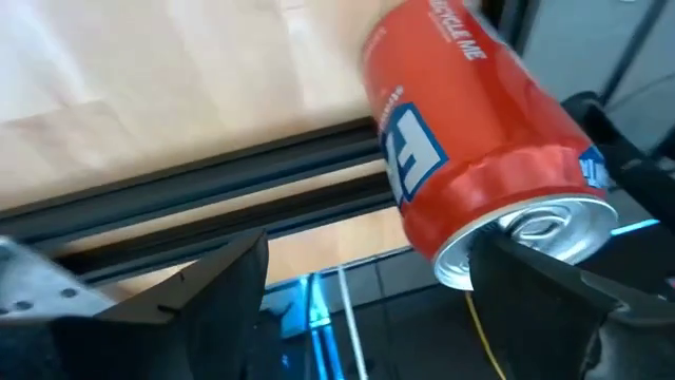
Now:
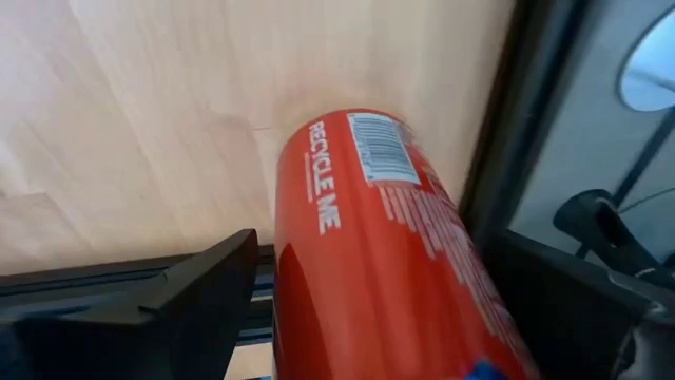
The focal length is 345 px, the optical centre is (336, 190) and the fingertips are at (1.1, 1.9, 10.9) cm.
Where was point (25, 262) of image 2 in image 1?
[90, 175]
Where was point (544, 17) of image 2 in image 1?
out of view
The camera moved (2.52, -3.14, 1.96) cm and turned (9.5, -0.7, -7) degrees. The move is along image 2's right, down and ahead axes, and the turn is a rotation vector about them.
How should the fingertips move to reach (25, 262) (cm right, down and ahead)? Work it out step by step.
In image 1: (90, 175)
Lens distortion: small
Without the rotation = (90, 175) rotated by (-9.5, 0.7, 7) degrees = (97, 203)
Disparity in x = 97 - 25 = 72 px
Pixels from centre = 97 - 336 = -239 px
Depth = (focal length × move right - pixels from centre × move ahead) / disparity = (345 × 2.52 - (-239) × 1.96) / 72 = (869.4 - (-468.44)) / 72 = 1337.84 / 72 = 18.6 cm
Right of the camera ≈ -17.0 cm
Down from the camera ≈ 3.9 cm
Offset = (right, down, depth) - fingertips = (-17.0, 3.9, 18.6) - (1.1, 1.9, 10.9) = (-18.1, 2.0, 7.7) cm
Between the fingers? no
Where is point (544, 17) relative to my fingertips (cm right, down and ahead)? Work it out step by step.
In image 1: out of view, so can't triangulate
Estimated depth ≈ 12.4 cm
Right of the camera = (x - centre x) × depth / focal length = (544 - 336) × 12.4 / 345 = 7.5 cm
Down from the camera = (y - centre y) × depth / focal length = (17 - 190) × 12.4 / 345 = -6.2 cm
Offset = (right, down, depth) - fingertips = (7.5, -6.2, 12.4) - (1.1, 1.9, 10.9) = (6.4, -8.1, 1.5) cm
Between the fingers? no
